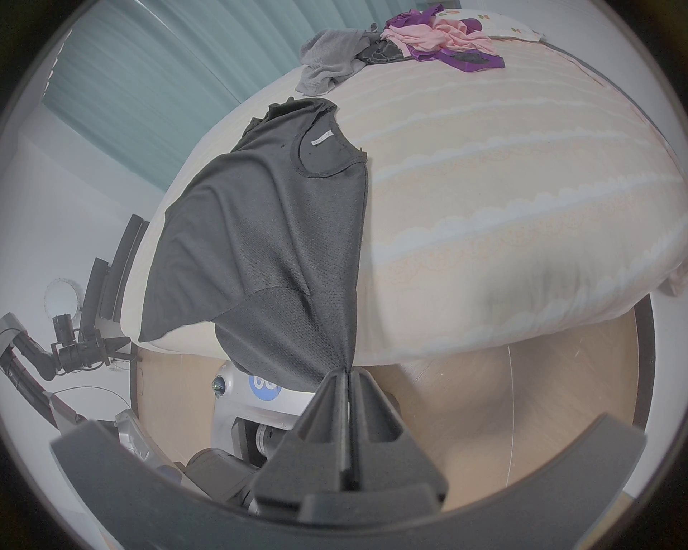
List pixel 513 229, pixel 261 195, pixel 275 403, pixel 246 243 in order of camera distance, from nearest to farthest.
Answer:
pixel 513 229, pixel 246 243, pixel 261 195, pixel 275 403

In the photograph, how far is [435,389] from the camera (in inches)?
15.73

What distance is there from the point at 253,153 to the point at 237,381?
1.492 feet

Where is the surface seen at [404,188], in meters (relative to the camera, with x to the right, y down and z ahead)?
(0.050, -0.071, 0.141)

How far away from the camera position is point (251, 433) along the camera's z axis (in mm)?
335

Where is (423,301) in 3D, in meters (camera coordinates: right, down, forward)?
(0.051, 0.017, 0.112)

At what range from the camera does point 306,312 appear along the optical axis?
0.134m

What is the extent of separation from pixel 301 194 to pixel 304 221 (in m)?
0.037

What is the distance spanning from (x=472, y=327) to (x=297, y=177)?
0.211 metres

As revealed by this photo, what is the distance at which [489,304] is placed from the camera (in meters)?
0.098

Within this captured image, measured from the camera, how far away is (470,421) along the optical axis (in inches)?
13.04

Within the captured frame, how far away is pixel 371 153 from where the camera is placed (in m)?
0.171

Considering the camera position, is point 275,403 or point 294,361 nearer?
point 294,361

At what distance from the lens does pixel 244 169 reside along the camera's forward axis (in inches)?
9.43

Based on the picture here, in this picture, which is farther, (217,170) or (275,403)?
(275,403)

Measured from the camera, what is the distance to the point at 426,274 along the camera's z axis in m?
0.115

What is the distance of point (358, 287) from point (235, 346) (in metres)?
0.136

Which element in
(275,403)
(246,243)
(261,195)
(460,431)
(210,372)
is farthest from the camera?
(210,372)

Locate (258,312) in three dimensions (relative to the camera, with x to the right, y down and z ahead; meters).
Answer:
(-0.073, 0.032, 0.150)

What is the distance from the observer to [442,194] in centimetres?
12.6

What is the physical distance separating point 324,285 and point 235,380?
1.310 ft

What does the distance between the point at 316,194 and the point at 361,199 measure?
0.048 m

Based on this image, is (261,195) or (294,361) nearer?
(294,361)
